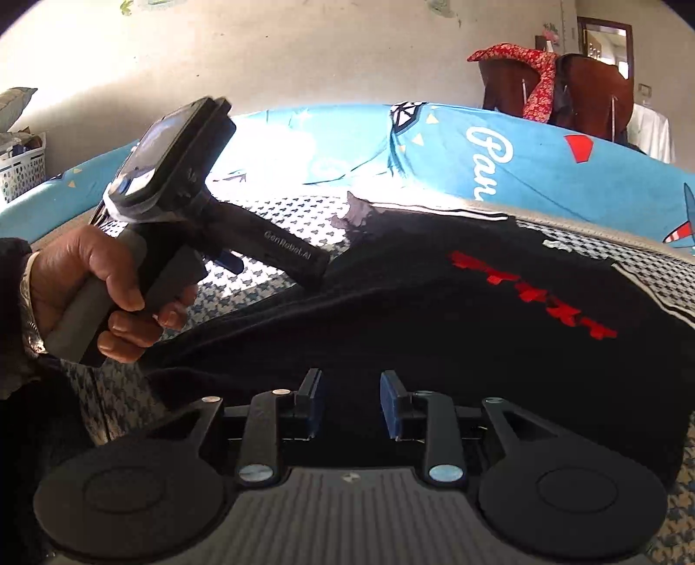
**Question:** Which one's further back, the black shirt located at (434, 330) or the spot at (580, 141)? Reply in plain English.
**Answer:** The spot at (580, 141) is the farther one.

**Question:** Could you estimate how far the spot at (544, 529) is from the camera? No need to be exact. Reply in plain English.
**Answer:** About 4 cm.

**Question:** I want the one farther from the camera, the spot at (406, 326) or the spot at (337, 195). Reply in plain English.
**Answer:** Farther: the spot at (337, 195)

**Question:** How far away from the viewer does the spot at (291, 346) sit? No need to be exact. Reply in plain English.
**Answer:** Around 27 cm.

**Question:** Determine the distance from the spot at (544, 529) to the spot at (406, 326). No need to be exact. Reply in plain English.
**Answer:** Best guess: 25 cm.

